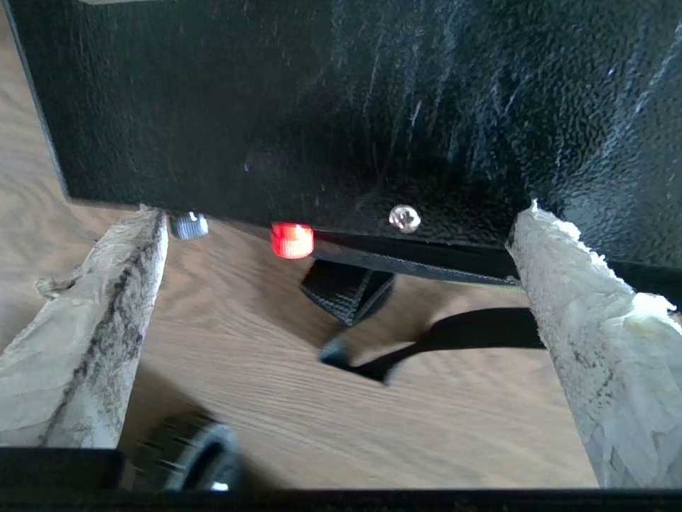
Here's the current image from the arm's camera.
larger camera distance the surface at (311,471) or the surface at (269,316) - the surface at (311,471)
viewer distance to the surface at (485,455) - 38.1 cm
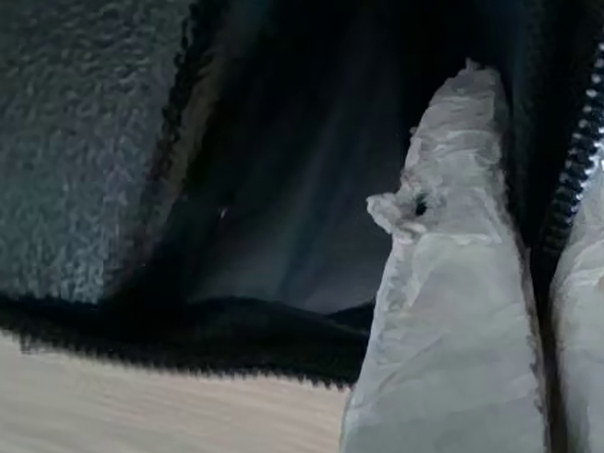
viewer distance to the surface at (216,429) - 39.1 cm
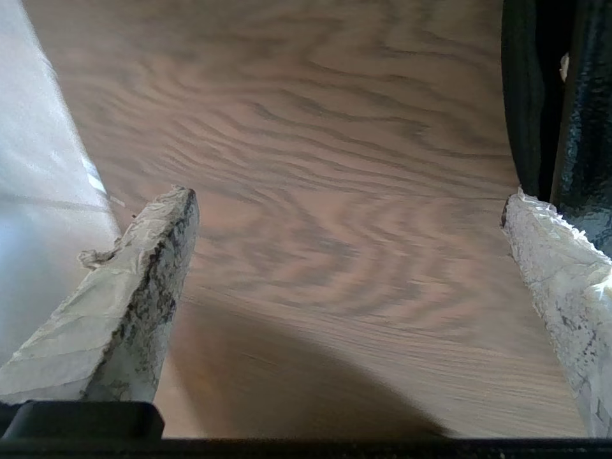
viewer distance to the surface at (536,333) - 28.1 cm
